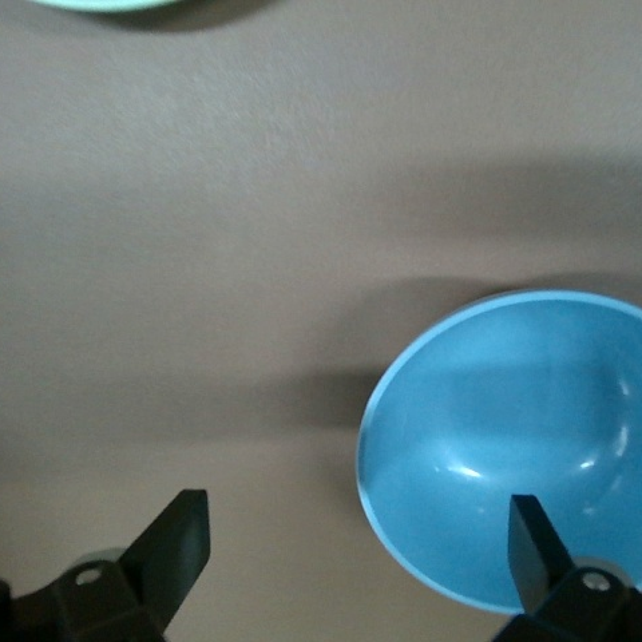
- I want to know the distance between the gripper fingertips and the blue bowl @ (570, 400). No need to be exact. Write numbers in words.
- twelve centimetres
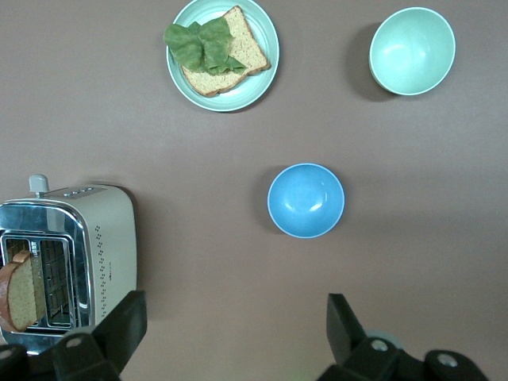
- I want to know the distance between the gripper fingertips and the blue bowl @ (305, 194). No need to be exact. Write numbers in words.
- forty-four centimetres
